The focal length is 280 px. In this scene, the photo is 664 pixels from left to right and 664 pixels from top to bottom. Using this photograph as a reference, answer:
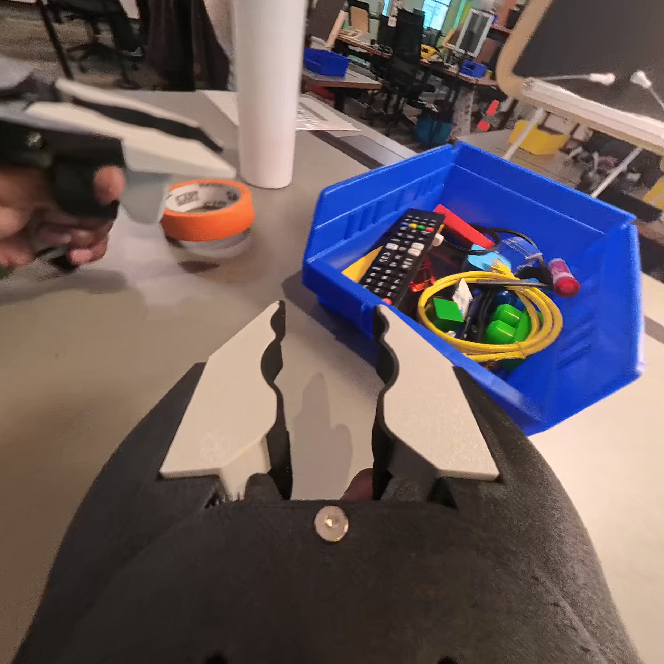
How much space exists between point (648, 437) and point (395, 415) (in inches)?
12.49

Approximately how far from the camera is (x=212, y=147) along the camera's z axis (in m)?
0.233

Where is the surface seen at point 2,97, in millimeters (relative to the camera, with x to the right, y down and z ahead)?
(-167, -119, 141)

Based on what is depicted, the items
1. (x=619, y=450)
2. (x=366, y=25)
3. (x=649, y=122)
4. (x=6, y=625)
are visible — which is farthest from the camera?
(x=366, y=25)

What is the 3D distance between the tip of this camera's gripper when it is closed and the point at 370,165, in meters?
0.482

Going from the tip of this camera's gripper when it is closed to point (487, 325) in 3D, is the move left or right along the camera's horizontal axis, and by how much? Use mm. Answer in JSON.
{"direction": "right", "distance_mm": 150}

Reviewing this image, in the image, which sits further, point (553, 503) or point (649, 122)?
point (649, 122)

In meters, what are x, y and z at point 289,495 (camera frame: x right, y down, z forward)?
(-0.025, 0.098, 0.166)

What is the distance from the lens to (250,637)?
0.039m

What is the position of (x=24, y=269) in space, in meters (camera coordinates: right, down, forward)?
(-0.254, -0.051, 0.230)

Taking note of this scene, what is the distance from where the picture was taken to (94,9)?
102.05 inches

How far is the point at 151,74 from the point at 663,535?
15.467 feet

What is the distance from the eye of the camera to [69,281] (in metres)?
0.231

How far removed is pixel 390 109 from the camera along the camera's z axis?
13.929ft

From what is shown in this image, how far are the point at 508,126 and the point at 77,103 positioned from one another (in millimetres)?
6289

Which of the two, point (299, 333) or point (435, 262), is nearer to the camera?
point (299, 333)

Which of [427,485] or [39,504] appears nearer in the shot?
[427,485]

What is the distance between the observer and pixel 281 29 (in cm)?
27.4

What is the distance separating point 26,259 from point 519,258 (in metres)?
0.465

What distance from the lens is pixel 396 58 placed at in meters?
3.274

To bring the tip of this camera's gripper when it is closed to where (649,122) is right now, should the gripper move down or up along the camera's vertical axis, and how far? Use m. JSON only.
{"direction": "up", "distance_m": 0.240}

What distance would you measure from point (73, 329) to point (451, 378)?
0.258 metres

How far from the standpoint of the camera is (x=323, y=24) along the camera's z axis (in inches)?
85.93

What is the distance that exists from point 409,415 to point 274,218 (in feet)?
1.091

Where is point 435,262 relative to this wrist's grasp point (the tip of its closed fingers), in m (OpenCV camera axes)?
(0.126, -0.070, 0.184)

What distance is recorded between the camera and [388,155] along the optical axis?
573 mm

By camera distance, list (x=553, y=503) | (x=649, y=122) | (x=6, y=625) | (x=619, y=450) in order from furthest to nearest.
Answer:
(x=649, y=122) > (x=619, y=450) > (x=6, y=625) > (x=553, y=503)
